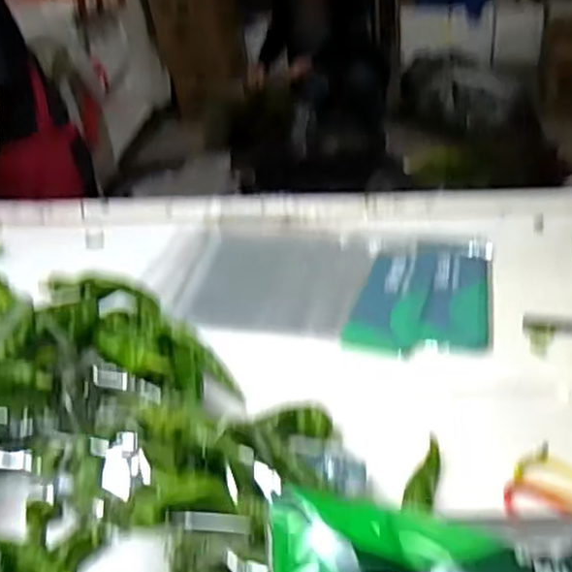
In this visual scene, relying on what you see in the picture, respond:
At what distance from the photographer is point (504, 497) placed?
740mm

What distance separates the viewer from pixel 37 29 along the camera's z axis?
7.429ft

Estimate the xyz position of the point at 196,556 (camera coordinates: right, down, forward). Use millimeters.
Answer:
(-84, 256, 667)

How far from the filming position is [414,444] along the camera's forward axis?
2.636 feet

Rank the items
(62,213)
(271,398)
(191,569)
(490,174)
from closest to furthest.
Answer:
(191,569)
(271,398)
(62,213)
(490,174)

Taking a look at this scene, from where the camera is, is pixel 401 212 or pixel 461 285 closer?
pixel 461 285

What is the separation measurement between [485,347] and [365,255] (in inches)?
10.67

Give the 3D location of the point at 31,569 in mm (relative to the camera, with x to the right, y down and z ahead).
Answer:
(-239, 268, 677)

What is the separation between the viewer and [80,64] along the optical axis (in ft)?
7.59

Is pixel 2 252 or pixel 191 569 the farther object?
pixel 2 252

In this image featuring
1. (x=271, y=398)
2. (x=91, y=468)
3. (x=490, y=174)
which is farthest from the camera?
(x=490, y=174)

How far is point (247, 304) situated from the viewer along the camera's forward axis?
1.05 m

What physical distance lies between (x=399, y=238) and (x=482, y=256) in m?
0.14

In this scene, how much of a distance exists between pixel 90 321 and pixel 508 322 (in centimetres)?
55.5

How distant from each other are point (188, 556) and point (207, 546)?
0.02 metres

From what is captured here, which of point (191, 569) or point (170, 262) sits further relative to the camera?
point (170, 262)

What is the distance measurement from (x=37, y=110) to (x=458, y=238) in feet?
2.61

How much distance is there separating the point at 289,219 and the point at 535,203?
0.43 metres

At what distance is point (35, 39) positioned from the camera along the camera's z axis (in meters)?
2.20

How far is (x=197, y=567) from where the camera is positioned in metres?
0.67

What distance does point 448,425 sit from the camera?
0.83 m

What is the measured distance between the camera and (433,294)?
1025 mm

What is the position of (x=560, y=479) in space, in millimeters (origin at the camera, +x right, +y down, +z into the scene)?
(299, 211, 740)
